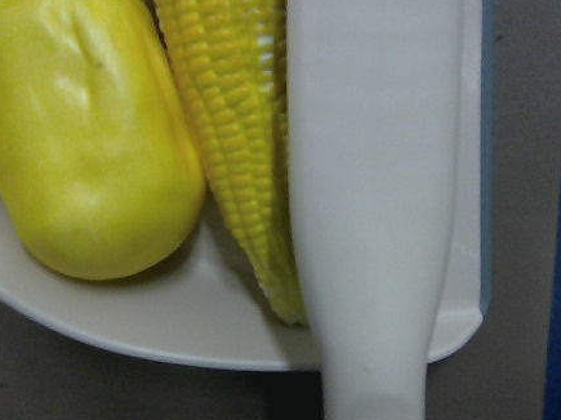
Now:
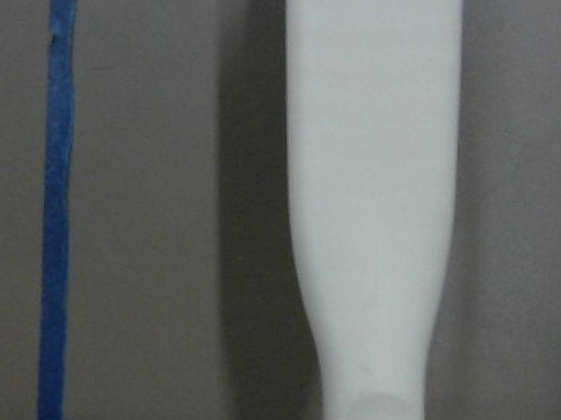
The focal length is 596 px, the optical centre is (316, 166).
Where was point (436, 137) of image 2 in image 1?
moved
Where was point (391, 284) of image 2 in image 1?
moved
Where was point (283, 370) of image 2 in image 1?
out of view
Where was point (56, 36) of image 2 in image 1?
out of view
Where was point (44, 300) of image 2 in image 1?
[557, 280]
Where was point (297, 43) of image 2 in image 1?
moved
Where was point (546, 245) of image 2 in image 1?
out of view
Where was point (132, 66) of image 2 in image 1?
out of view
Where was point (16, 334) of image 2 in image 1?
[523, 315]
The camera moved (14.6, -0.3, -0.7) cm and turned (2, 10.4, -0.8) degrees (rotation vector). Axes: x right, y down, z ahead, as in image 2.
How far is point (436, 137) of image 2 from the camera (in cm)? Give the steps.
Same point in image 1: it moved, so can't triangulate
Depth by eye ≈ 13.0 cm
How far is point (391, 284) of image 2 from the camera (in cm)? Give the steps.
Same point in image 1: it moved, so can't triangulate
Depth by eye ≈ 13.2 cm
